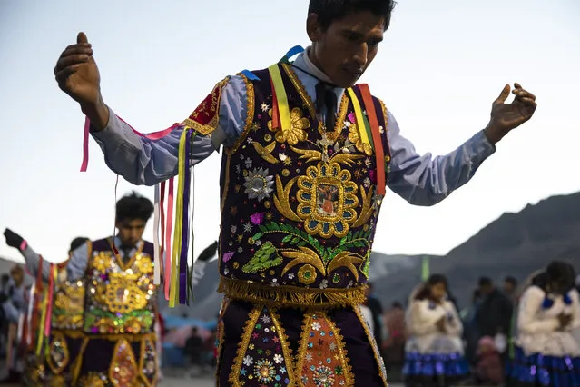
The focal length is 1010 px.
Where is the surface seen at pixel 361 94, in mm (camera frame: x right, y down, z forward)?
(286, -396, 4008)

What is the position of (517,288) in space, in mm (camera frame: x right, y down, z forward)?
(3853, 1604, 17016)

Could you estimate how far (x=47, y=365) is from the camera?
9.64 metres

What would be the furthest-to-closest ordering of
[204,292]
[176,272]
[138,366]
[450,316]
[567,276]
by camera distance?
[204,292] > [450,316] > [567,276] > [138,366] > [176,272]

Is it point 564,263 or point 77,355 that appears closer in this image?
point 77,355

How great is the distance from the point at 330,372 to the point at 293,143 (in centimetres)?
85

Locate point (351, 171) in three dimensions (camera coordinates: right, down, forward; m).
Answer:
(0.23, -0.08, 3.75)

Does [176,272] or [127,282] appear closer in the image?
[176,272]

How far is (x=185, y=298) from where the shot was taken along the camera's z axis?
3.68 meters

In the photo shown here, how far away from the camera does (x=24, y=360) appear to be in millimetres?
13836

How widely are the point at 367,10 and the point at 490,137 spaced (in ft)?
2.38

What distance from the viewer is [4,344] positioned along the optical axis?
751 inches

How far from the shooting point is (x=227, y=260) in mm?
3709

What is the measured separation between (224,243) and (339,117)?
0.65 metres

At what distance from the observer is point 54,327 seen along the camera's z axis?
9.82m

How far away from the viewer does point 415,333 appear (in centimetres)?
1317

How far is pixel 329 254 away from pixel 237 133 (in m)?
0.56

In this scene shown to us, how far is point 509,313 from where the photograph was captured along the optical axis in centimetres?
1516

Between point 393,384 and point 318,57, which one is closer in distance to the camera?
point 318,57

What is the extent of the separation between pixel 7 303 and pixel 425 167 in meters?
14.7

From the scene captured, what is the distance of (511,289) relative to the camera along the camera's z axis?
1706 cm

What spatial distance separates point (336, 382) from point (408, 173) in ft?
2.92

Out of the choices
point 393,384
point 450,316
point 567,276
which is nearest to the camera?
point 567,276
